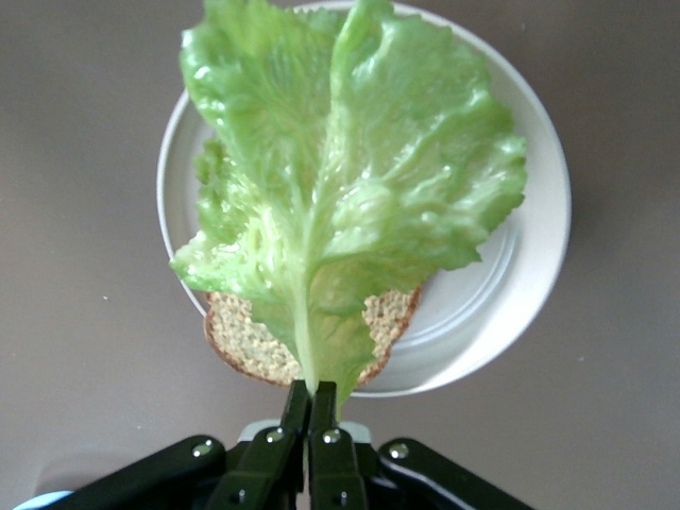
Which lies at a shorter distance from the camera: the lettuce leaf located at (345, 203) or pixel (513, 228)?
the lettuce leaf located at (345, 203)
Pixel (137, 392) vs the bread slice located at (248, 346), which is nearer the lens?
the bread slice located at (248, 346)
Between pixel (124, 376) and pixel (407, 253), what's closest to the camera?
pixel (407, 253)
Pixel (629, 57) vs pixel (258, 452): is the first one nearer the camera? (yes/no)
no
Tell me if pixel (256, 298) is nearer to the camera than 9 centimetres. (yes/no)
no
